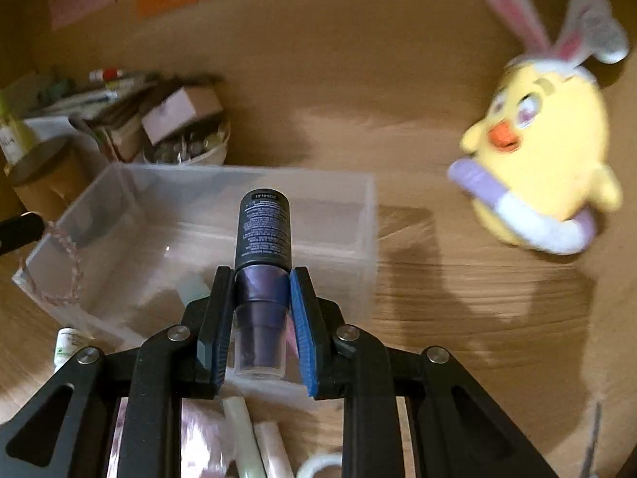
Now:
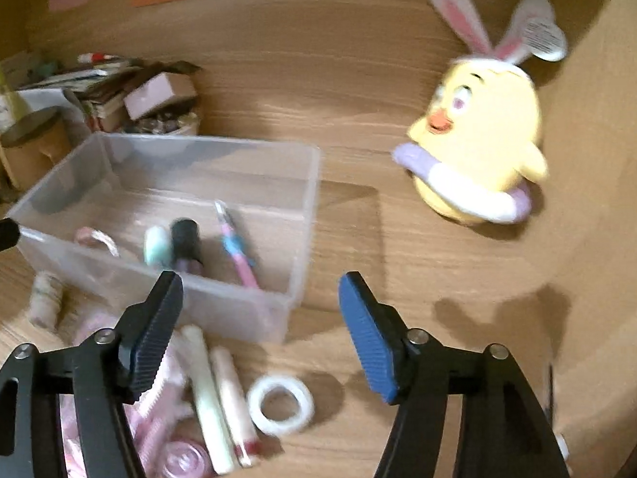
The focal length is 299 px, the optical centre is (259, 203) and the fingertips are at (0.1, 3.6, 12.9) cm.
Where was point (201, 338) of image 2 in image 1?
[244, 409]
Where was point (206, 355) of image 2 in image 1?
[251, 428]
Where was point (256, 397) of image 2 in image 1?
[305, 471]
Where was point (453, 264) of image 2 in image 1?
[514, 300]
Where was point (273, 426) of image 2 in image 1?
out of view
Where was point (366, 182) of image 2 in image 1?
[418, 203]
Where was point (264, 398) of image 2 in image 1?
[314, 470]
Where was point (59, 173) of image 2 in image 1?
[73, 214]
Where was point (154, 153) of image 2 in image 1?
[180, 181]
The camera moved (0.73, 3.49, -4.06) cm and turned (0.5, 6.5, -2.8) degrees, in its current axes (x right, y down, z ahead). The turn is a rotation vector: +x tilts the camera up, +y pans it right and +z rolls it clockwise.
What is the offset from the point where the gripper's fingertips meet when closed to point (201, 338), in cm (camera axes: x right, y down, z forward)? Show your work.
Same point in image 1: (244, 409)
Lens distortion: too large to triangulate
Depth by eye ≈ 19.5 cm
Right of the camera ≈ -4.1 cm
Down from the camera ≈ 9.6 cm
Offset = (right, down, depth) − fingertips = (-4.1, 9.6, 19.5) − (0.1, 3.6, 12.9) = (-4.2, 6.0, 6.6) cm
Would the fingertips close on that exact spot? no
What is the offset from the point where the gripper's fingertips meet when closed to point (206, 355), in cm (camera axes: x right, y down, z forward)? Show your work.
Same point in image 1: (251, 428)
Lens distortion: too large to triangulate
Depth by eye ≈ 18.5 cm
Right of the camera ≈ -3.6 cm
Down from the camera ≈ 10.5 cm
Offset = (right, down, depth) − fingertips = (-3.6, 10.5, 18.5) − (0.1, 3.6, 12.9) = (-3.7, 6.9, 5.6) cm
Would the fingertips close on that exact spot? no
